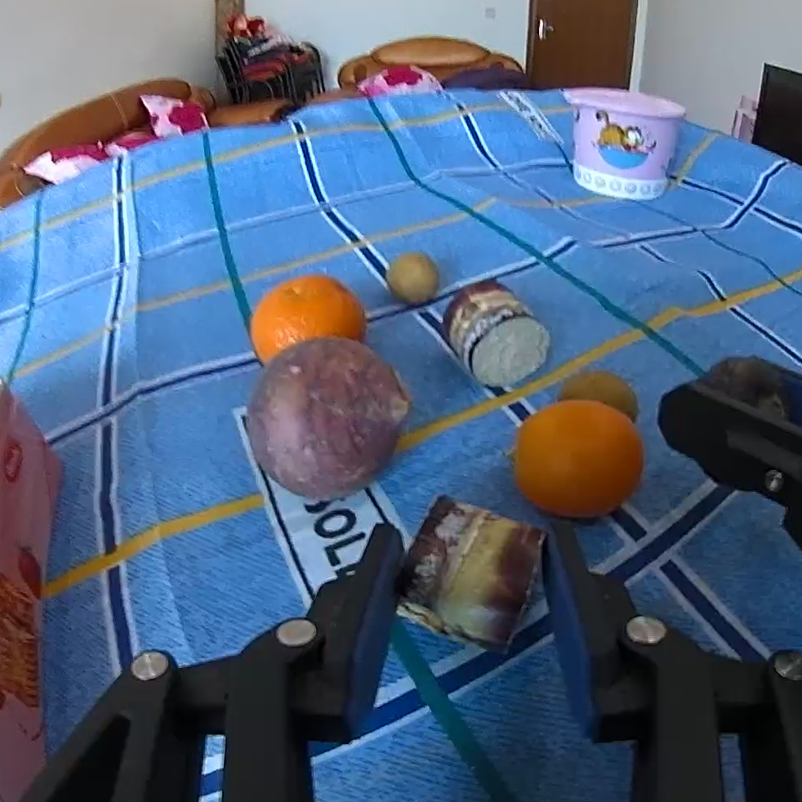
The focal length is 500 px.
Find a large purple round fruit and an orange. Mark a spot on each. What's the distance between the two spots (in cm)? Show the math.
Large purple round fruit: at (329, 407), depth ≈ 12.9 cm
Orange: at (578, 455), depth ≈ 13.3 cm
Gap across the image ≈ 6.8 cm
Depth gap = 13.3 − 12.9 = 0.4 cm
Total distance = √(gap across the image² + depth gap²) = √(6.8² + 0.4²) = 6.8 cm
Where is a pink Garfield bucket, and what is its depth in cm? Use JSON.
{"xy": [624, 134], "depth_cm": 33.4}
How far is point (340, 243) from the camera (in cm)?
28.7
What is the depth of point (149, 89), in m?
2.097
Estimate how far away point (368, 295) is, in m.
0.243
